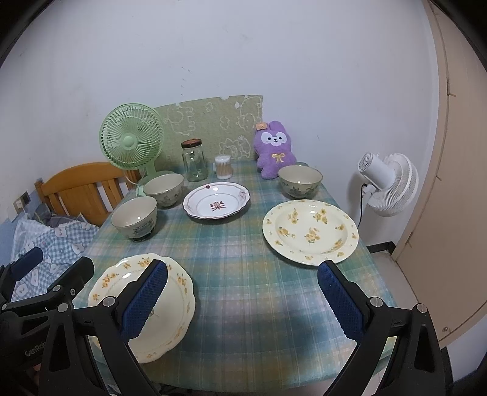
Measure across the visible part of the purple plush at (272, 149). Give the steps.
Real size ≈ 12.9 cm
Opposite edges: (256, 154), (291, 144)
Size in the image = √((291 − 256)² + (154 − 144)²) = 36 px
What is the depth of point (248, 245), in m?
0.386
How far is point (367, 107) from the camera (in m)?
0.600
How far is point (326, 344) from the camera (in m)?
0.200
